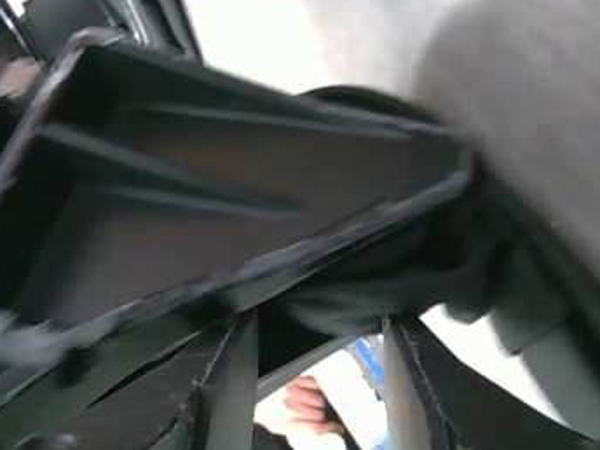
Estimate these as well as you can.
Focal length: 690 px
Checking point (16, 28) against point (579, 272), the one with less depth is point (579, 272).
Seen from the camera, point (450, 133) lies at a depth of 13cm.
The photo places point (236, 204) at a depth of 13cm.
